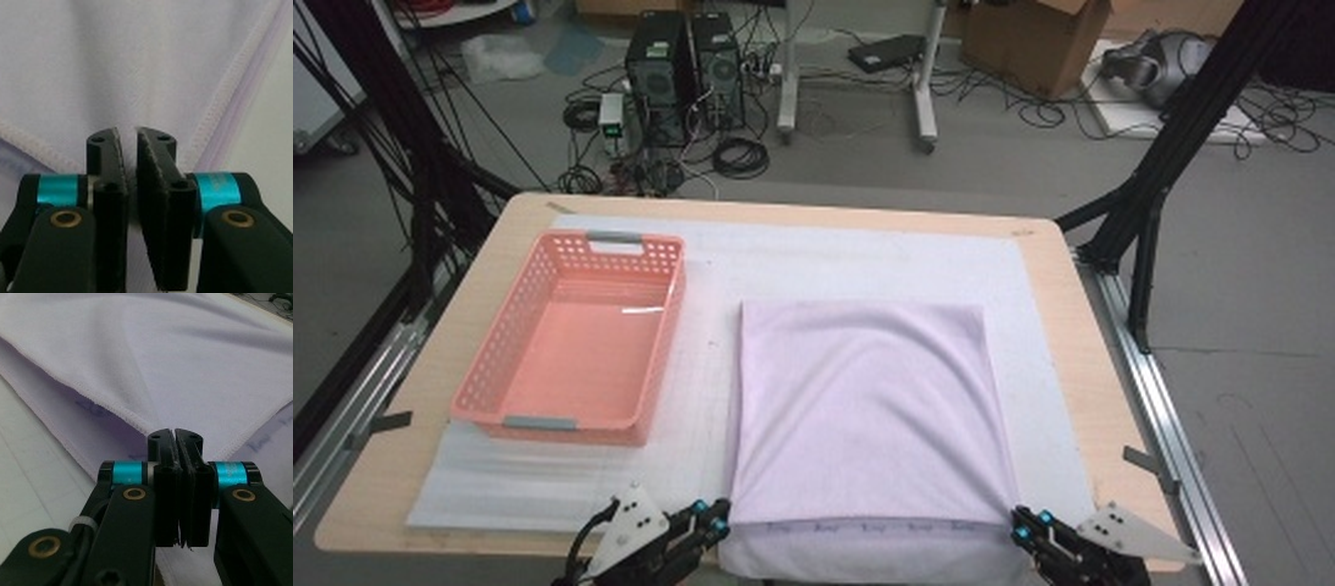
Tell me if the cloth seen at (28, 28) is beyond 9 centimeters from the camera.
yes

how about pixel (151, 78), is it farther than 7 centimeters from the camera
yes

Work out how far pixel (220, 114) is from the camera's viewpoint. Answer in a sentence.
That's 16.1 centimeters.

Between pixel (261, 158) and the cloth seen at (28, 28), what's the distance? Tell me briefly.
Looks like 13.0 centimeters.

Is pixel (261, 158) nearer the camera than pixel (22, 195), or is it the reverse? Answer in a sentence.
The nearer one is pixel (22, 195).

Pick the nearer of pixel (238, 159) and pixel (119, 232). Tell me briefly.
Pixel (119, 232), by the look of it.

I need the actual distance from pixel (22, 195) to pixel (119, 232), not the on-screen one. Tell me briefly.
Approximately 2.3 centimeters.

